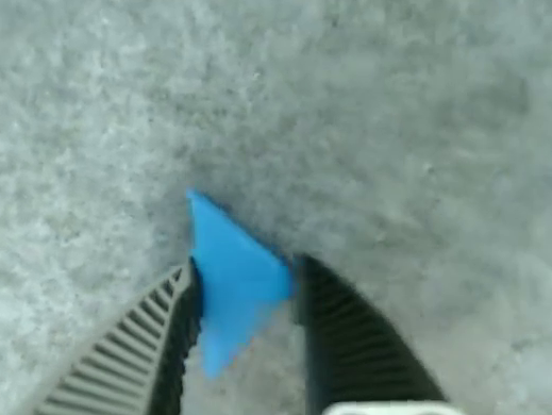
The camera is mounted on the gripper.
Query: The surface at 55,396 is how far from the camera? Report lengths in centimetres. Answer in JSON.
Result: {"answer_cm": 8}
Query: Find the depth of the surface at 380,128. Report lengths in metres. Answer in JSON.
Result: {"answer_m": 0.11}
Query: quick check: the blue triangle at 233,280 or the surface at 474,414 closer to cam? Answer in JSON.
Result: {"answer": "blue triangle at 233,280"}
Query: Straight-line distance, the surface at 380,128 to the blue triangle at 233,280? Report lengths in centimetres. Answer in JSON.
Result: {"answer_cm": 5}
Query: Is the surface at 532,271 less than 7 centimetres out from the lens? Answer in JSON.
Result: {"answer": false}
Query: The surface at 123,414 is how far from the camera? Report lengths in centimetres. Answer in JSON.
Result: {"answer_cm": 8}
